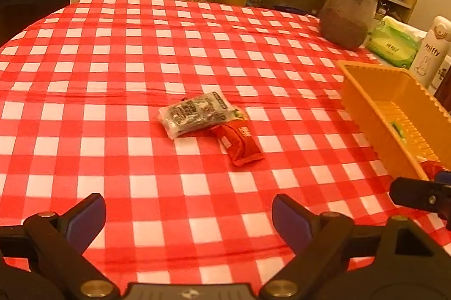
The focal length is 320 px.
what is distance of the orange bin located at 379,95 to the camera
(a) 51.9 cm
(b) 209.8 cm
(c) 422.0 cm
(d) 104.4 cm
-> (a) 51.9 cm
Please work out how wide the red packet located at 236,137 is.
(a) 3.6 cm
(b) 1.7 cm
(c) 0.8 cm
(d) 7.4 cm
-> (a) 3.6 cm
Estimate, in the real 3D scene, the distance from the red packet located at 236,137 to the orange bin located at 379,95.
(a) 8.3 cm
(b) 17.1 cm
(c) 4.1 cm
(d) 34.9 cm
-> (d) 34.9 cm
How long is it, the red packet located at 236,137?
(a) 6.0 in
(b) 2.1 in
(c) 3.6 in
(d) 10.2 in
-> (b) 2.1 in
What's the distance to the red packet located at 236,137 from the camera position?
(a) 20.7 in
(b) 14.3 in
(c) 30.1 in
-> (b) 14.3 in
